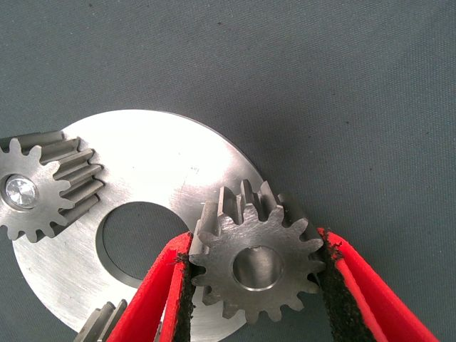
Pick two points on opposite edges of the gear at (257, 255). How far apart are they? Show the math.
Physical span ≈ 3.7 cm
Edge pixels: (244, 310), (273, 195)
Span in the image = sqrt((273 - 244)^2 + (310 - 195)^2) = 119 px
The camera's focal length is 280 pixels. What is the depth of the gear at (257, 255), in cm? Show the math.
Distance = focal length * physical span / span in the image = 280 * 3.7 / 119 = 8.7 cm
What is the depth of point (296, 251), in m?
0.081
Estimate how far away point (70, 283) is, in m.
0.143
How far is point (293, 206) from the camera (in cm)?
8.9
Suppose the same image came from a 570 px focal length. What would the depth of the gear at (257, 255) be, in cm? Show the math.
Distance = focal length * physical span / span in the image = 570 * 3.7 / 119 = 17.7 cm
